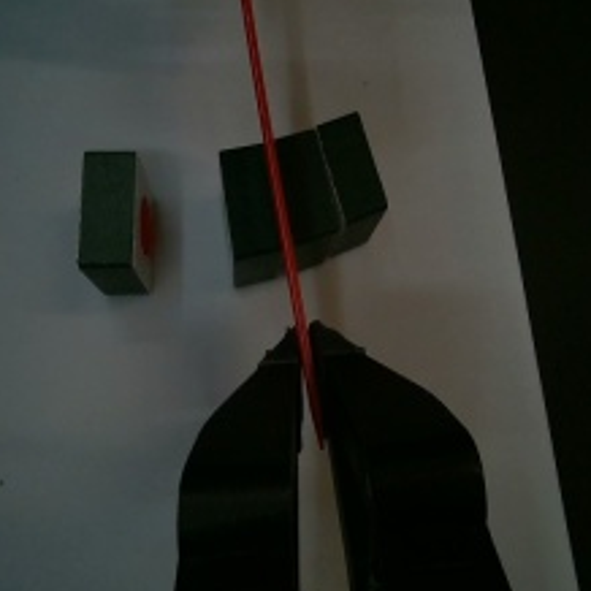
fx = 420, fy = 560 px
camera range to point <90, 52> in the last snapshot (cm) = 20.1
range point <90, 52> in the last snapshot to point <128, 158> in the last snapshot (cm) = 8.0
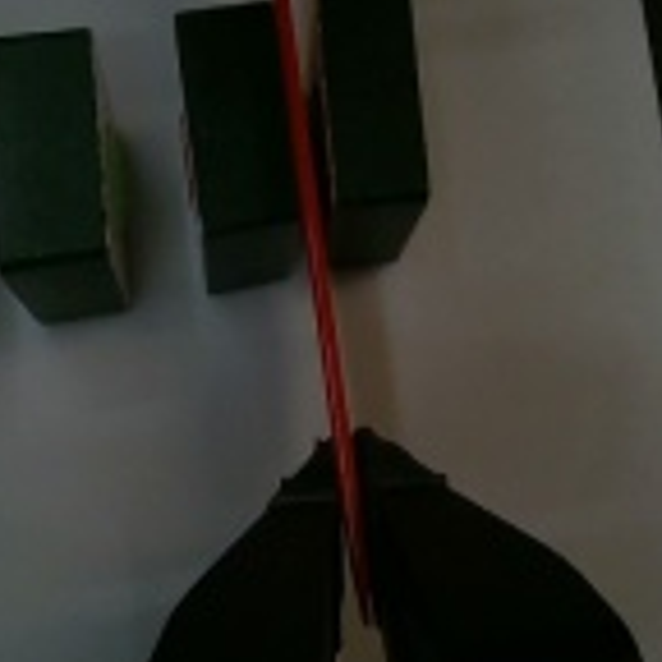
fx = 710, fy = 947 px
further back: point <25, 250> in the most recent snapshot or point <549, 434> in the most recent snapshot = point <549, 434> in the most recent snapshot
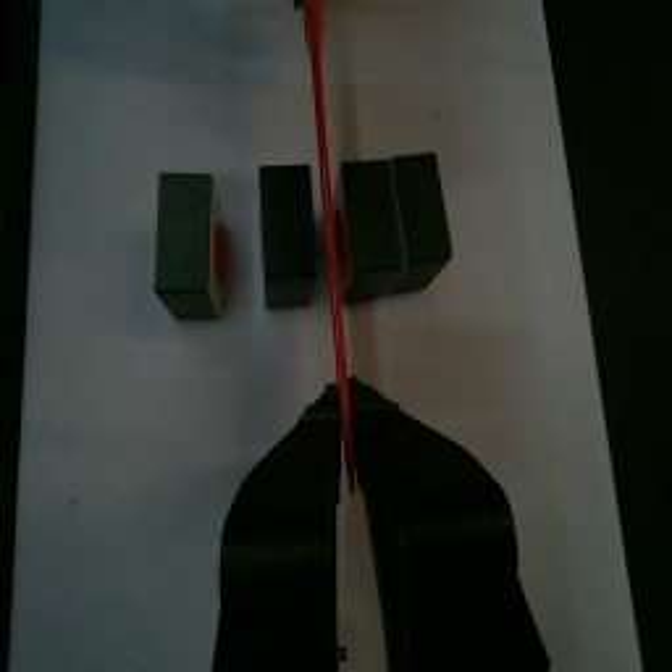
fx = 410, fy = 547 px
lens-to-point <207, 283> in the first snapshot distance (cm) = 18.3
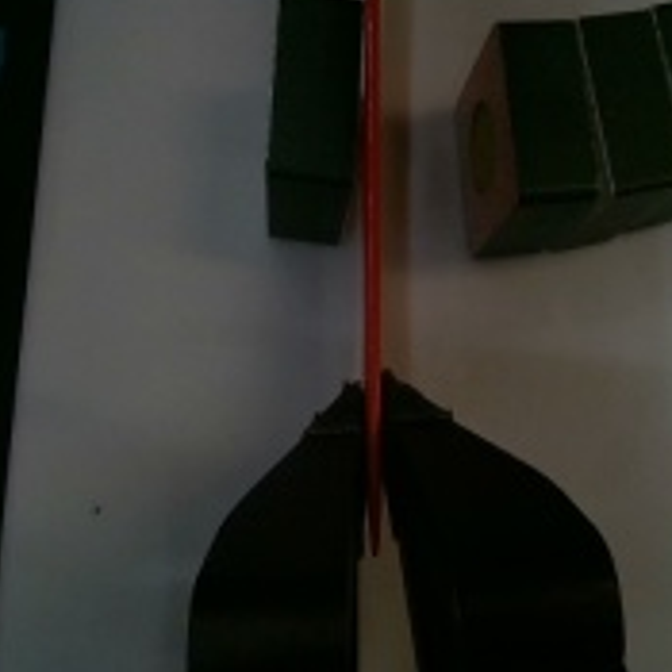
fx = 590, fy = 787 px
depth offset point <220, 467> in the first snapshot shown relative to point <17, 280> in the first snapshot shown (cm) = -10.5
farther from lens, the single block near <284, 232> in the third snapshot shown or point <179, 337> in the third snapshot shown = point <179, 337> in the third snapshot shown
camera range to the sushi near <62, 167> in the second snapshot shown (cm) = 12.3
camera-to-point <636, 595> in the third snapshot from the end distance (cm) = 15.8
